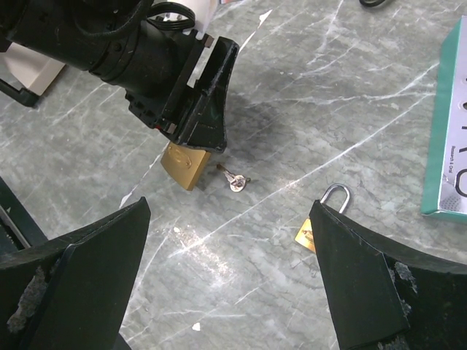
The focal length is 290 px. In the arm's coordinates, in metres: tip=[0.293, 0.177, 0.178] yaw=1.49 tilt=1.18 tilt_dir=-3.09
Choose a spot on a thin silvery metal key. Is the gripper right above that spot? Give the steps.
Thin silvery metal key: pixel (237, 181)
Spot straight below the gripper: (283, 234)
Offset right in the picture ≈ -0.051 m
Offset up in the picture ≈ 0.059 m
Picture right, in the arm's axes = (cos(yaw), sin(yaw)) = (cos(1.49), sin(1.49)) = (0.081, 0.997)
Picture up, in the arm's axes = (-sin(yaw), cos(yaw)) = (-0.997, 0.081)
Move = offset right × picture right + offset up × picture up = -0.051 × (0.081, 0.997) + 0.059 × (-0.997, 0.081) = (-0.063, -0.046) m
Goal = tip + move = (0.293, 0.177) + (-0.063, -0.046) = (0.230, 0.131) m
Length of the move = √((-0.063)² + (-0.046)²) = 0.078 m
Lined up (within 0.02 m)? 0.078 ≥ 0.02, so no
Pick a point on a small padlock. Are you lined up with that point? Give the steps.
Small padlock: pixel (303, 237)
Spot straight below the gripper: (283, 234)
Offset right in the picture ≈ 0.021 m
Offset up in the picture ≈ -0.004 m
Picture right, in the arm's axes = (cos(yaw), sin(yaw)) = (cos(1.49), sin(1.49)) = (0.081, 0.997)
Picture up, in the arm's axes = (-sin(yaw), cos(yaw)) = (-0.997, 0.081)
Move = offset right × picture right + offset up × picture up = 0.021 × (0.081, 0.997) + (-0.004) × (-0.997, 0.081) = (0.006, 0.021) m
Goal = tip + move = (0.293, 0.177) + (0.006, 0.021) = (0.299, 0.198) m
Length of the move = √(0.006² + 0.021²) = 0.022 m
Lined up (within 0.02 m)? 0.022 ≥ 0.02, so no
